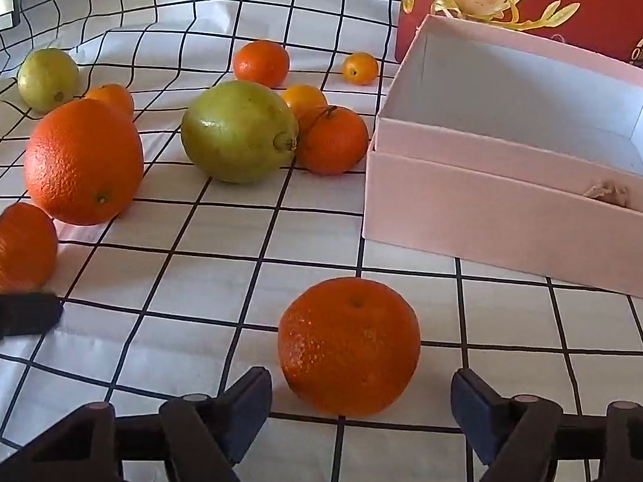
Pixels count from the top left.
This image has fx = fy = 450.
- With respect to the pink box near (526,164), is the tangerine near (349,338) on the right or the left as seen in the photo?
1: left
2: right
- 1
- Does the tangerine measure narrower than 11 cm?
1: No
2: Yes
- 2
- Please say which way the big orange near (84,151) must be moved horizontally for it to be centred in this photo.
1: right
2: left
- 1
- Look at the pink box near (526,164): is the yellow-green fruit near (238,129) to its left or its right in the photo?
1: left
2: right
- 1
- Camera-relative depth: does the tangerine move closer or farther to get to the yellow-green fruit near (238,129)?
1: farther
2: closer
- 1
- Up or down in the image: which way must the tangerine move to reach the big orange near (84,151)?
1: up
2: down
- 1
